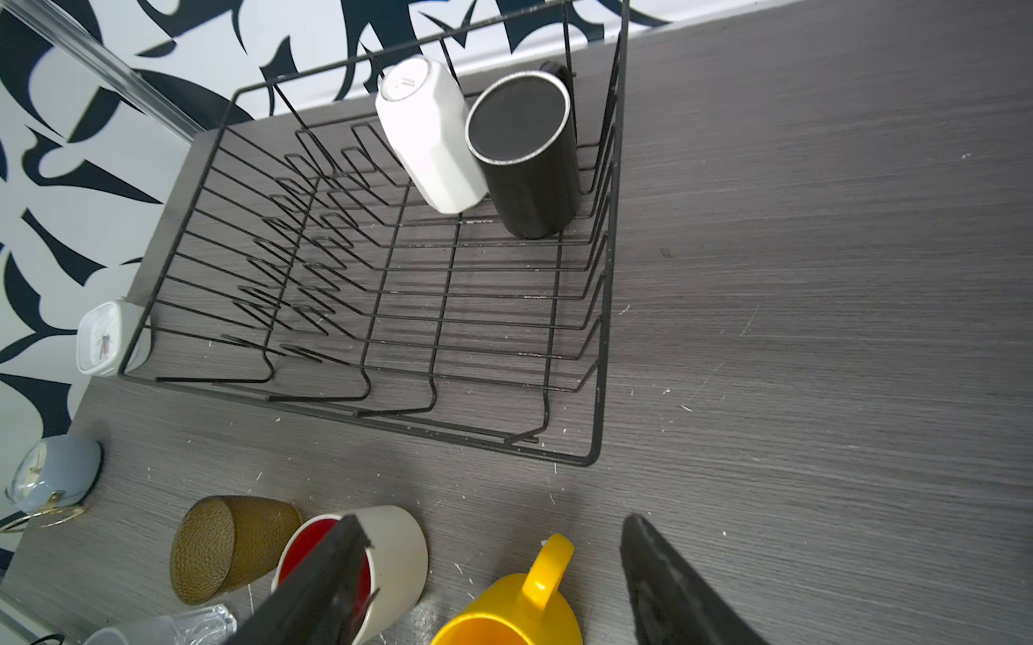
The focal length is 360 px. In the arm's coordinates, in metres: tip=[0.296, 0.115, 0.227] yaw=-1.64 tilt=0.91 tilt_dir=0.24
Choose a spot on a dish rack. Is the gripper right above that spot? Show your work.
Dish rack: at (391, 312)
Spot straight below the gripper: (591, 497)
Error right in the image ~ -0.196 m
Error up in the image ~ 0.176 m
Image right, in the arm's axes = (cos(yaw), sin(yaw)) = (cos(-1.64), sin(-1.64)) = (-0.069, -0.998)
Image up, in the arm's axes = (-sin(yaw), cos(yaw)) = (0.998, -0.069)
Move = error right * image right + error up * image up = -0.196 * (-0.069, -0.998) + 0.176 * (0.998, -0.069) = (0.189, 0.183) m
Goal = tip + move = (0.296, 0.115) + (0.189, 0.183) = (0.485, 0.298) m
Distance to move = sqrt(0.189**2 + 0.183**2) = 0.263 m
Lined up (within 0.02 m)? 0.263 >= 0.02, so no
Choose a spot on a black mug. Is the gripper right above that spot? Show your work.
Black mug: at (525, 156)
Spot straight below the gripper: (591, 497)
Error right in the image ~ -0.008 m
Error up in the image ~ 0.211 m
Image right, in the arm's axes = (cos(yaw), sin(yaw)) = (cos(-1.64), sin(-1.64)) = (-0.069, -0.998)
Image up, in the arm's axes = (-sin(yaw), cos(yaw)) = (0.998, -0.069)
Move = error right * image right + error up * image up = -0.008 * (-0.069, -0.998) + 0.211 * (0.998, -0.069) = (0.211, -0.007) m
Goal = tip + move = (0.296, 0.115) + (0.211, -0.007) = (0.507, 0.108) m
Distance to move = sqrt(0.211**2 + (-0.007)**2) = 0.211 m
Lined up (within 0.02 m)? 0.211 >= 0.02, so no
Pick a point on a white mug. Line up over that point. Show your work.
White mug: at (431, 140)
Spot straight below the gripper: (591, 497)
Error right in the image ~ -0.092 m
Error up in the image ~ 0.266 m
Image right, in the arm's axes = (cos(yaw), sin(yaw)) = (cos(-1.64), sin(-1.64)) = (-0.069, -0.998)
Image up, in the arm's axes = (-sin(yaw), cos(yaw)) = (0.998, -0.069)
Move = error right * image right + error up * image up = -0.092 * (-0.069, -0.998) + 0.266 * (0.998, -0.069) = (0.272, 0.073) m
Goal = tip + move = (0.296, 0.115) + (0.272, 0.073) = (0.568, 0.188) m
Distance to move = sqrt(0.272**2 + 0.073**2) = 0.282 m
Lined up before the move (within 0.02 m)? 0.282 >= 0.02, so no
